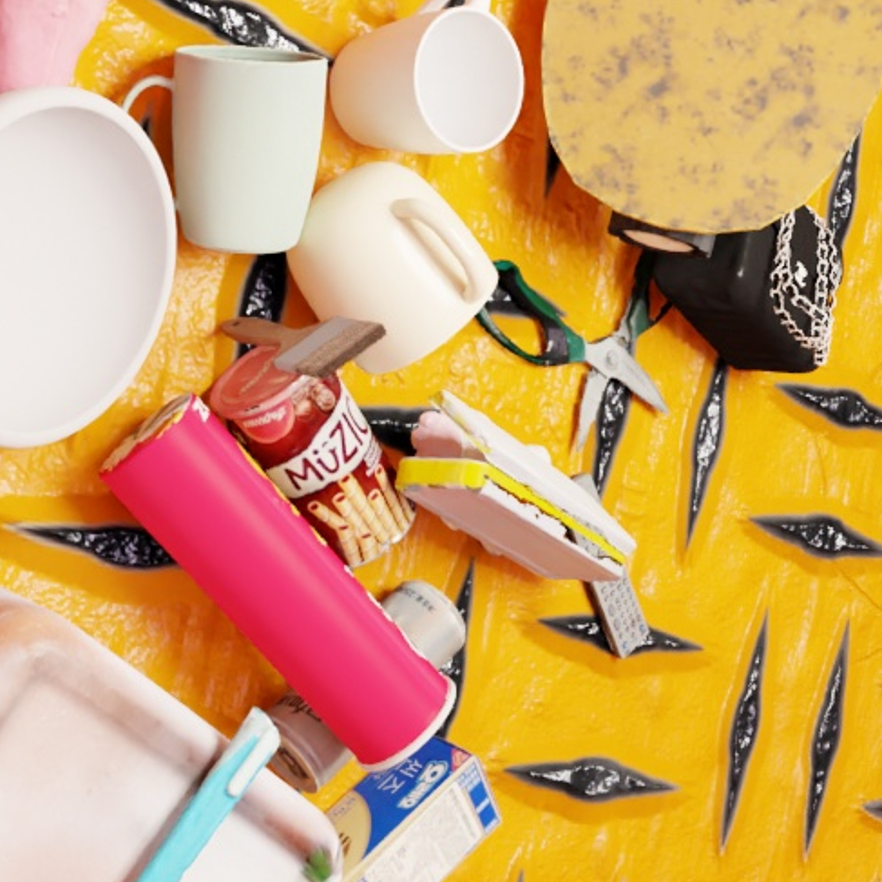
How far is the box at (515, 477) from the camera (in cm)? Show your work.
Opposite edges: (412, 434), (629, 564)
Real span across the view ≈ 15.0 cm
Apparent span = √((629 - 412)² + (564 - 434)²) = 253 px
Focal length ≈ 1660 px
Depth = focal length × real span / apparent span = 1660 × 15.0 / 253 = 98.4 cm
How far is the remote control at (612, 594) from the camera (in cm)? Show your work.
Opposite edges: (573, 476), (637, 651)
Real span across the view ≈ 12.6 cm
Apparent span = √((637 - 573)² + (651 - 476)²) = 186 px
Depth = focal length × real span / apparent span = 1660 × 12.6 / 186 = 112.5 cm
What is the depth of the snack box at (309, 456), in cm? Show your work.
Opposite edges: (243, 355), (400, 541)
Real span across the view ≈ 13.8 cm
Apparent span = √((400 - 243)² + (541 - 355)²) = 243 px
Depth = focal length × real span / apparent span = 1660 × 13.8 / 243 = 94.3 cm
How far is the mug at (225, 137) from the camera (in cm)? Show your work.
Opposite edges: (223, 45), (223, 252)
Real span across the view ≈ 11.2 cm
Apparent span = 252 - 45 = 207 px
Depth = focal length × real span / apparent span = 1660 × 11.2 / 207 = 89.8 cm
